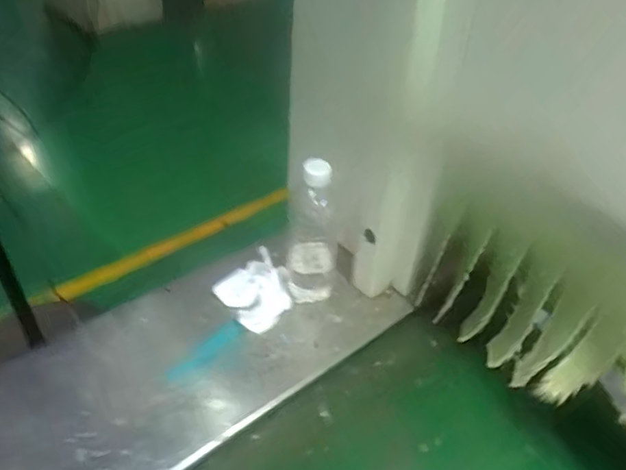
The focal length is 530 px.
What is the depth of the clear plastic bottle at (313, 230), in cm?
67.4
